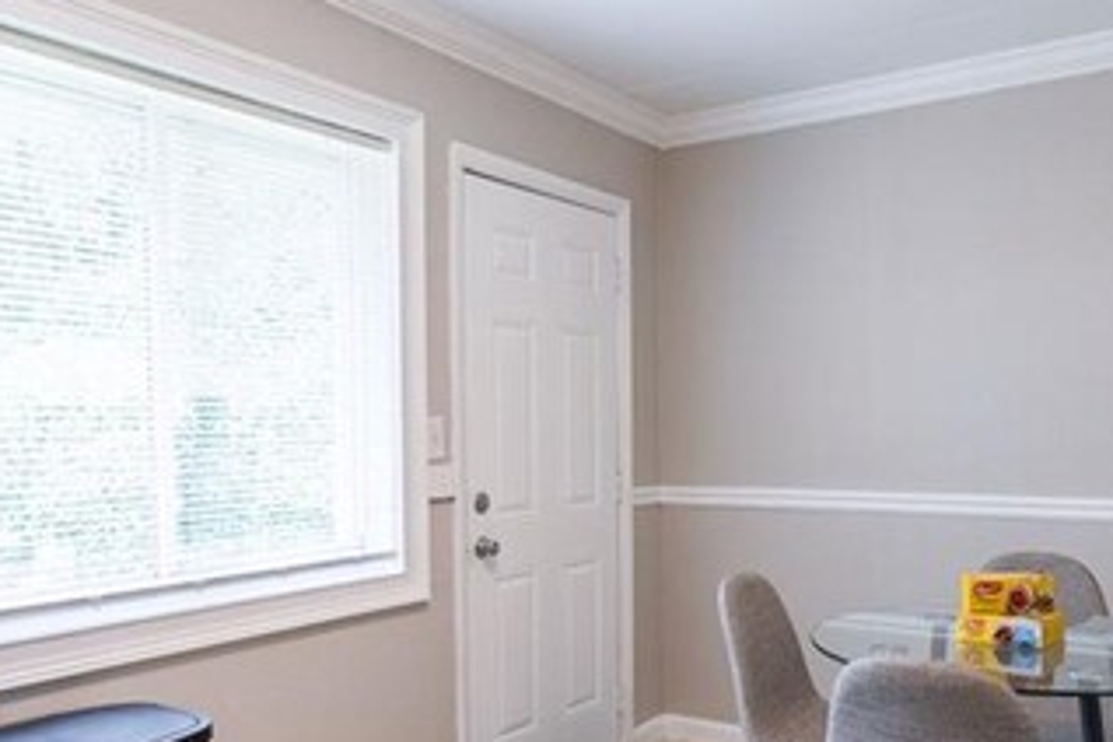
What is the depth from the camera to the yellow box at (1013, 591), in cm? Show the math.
Edges: (960, 594), (1054, 594)
Real span across the view ≈ 22.4 cm
Span in pixels = 1054 − 960 = 94 px
Focal length ≈ 1030 px
Depth = focal length × real span / span in pixels = 1030 × 22.4 / 94 = 245.4 cm
